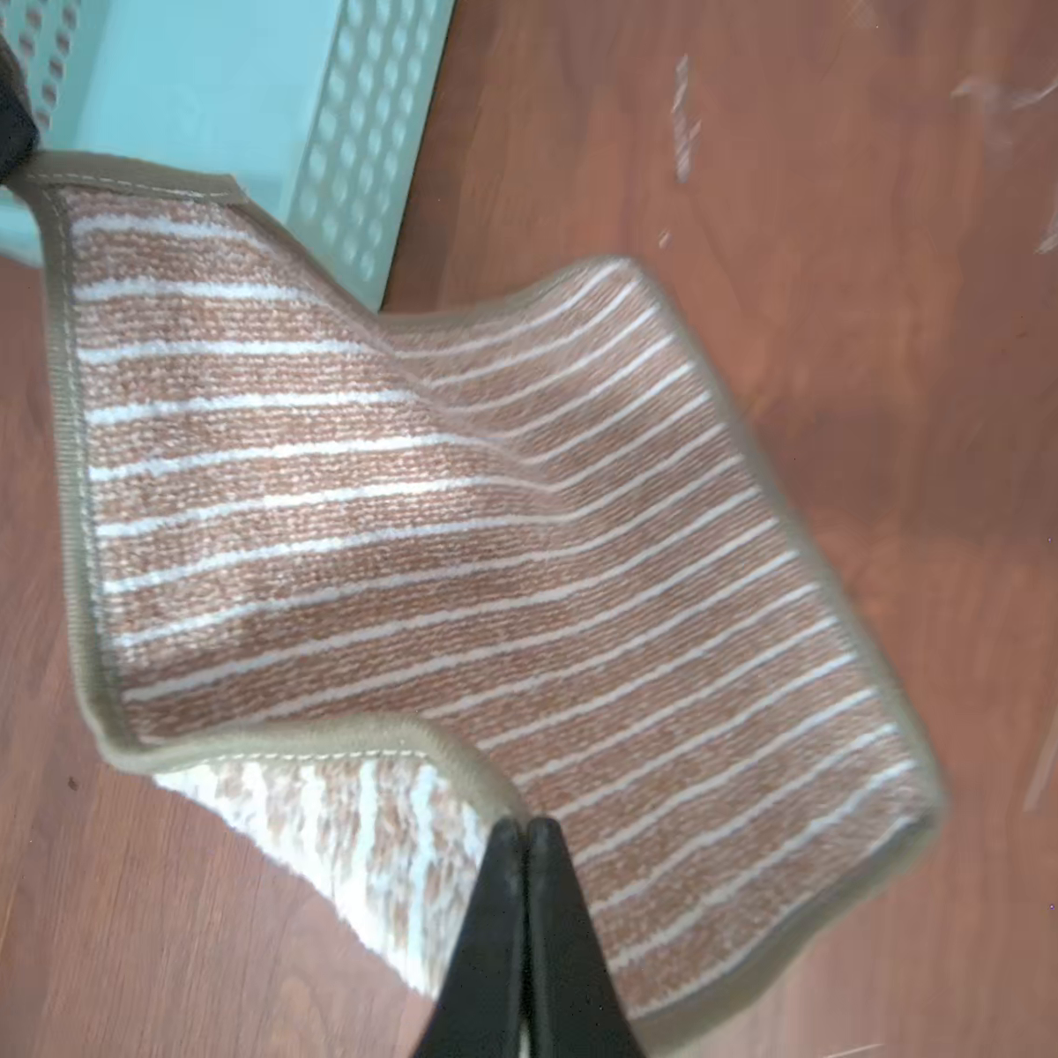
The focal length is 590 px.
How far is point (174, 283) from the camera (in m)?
0.154
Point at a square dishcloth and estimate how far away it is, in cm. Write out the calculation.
Position in the image: (446, 550)
Edges: (102, 753), (720, 386)
Size in the image = sqrt((720 - 102)^2 + (753 - 386)^2) = 719 px
Physical size: about 22.8 cm
Distance from the camera = focal length * physical size / size in the image = 590 * 22.8 / 719 = 18.7 cm
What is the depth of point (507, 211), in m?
0.282
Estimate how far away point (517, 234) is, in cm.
27.9
